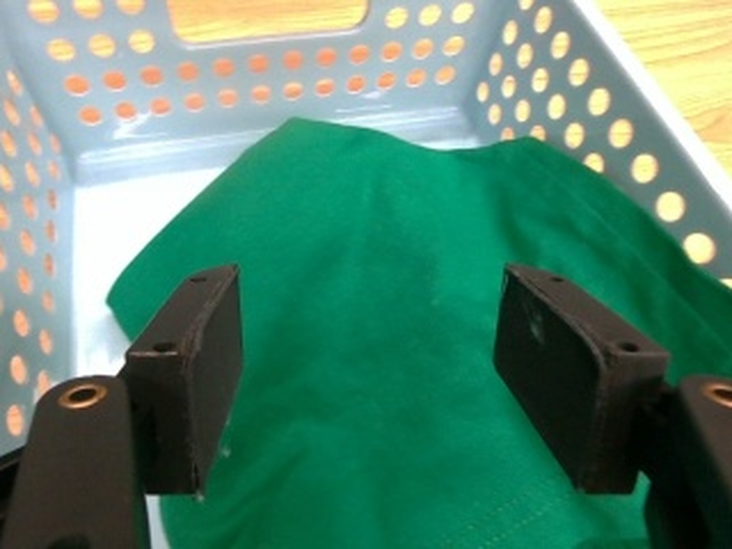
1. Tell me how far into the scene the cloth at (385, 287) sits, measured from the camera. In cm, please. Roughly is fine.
16 centimetres
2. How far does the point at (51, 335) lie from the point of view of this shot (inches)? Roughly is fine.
6 inches
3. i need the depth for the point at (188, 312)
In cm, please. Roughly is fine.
8 centimetres
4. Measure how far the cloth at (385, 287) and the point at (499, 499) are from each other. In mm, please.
71 millimetres
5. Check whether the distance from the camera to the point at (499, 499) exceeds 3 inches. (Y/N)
Y
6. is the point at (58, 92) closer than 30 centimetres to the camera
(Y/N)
Y
